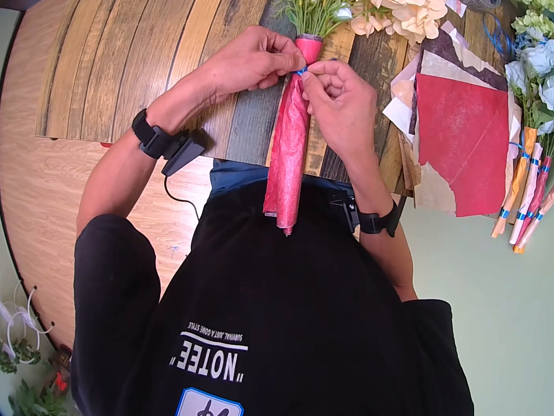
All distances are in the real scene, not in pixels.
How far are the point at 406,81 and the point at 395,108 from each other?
0.050m

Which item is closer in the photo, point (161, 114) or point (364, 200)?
point (161, 114)

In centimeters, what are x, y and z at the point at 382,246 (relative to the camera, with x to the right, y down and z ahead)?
(15.0, 5.6, 32.5)

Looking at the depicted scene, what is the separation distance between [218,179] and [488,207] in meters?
0.588

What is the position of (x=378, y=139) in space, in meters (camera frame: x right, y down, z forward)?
(0.148, -0.102, 0.328)

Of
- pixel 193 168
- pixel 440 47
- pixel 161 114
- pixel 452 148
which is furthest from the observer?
pixel 193 168

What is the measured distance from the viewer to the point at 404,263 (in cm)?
33.3

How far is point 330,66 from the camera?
0.797 feet

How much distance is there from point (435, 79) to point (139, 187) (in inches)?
17.86

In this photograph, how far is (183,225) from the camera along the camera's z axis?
1112mm

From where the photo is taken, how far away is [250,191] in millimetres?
481

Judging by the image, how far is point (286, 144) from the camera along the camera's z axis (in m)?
0.310

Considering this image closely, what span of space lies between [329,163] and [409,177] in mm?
132

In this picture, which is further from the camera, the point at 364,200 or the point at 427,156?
the point at 427,156

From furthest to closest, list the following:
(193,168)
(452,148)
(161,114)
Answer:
(193,168), (452,148), (161,114)

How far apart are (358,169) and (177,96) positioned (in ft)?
0.720

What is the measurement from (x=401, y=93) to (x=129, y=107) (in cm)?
40.0

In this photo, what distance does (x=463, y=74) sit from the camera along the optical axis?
28.2cm

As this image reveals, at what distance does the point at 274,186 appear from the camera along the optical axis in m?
0.344

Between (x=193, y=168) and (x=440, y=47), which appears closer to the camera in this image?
(x=440, y=47)

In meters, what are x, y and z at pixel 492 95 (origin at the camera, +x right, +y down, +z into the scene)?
(0.398, -0.219, 0.288)

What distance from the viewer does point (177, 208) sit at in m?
1.087

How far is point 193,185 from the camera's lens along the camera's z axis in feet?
3.463
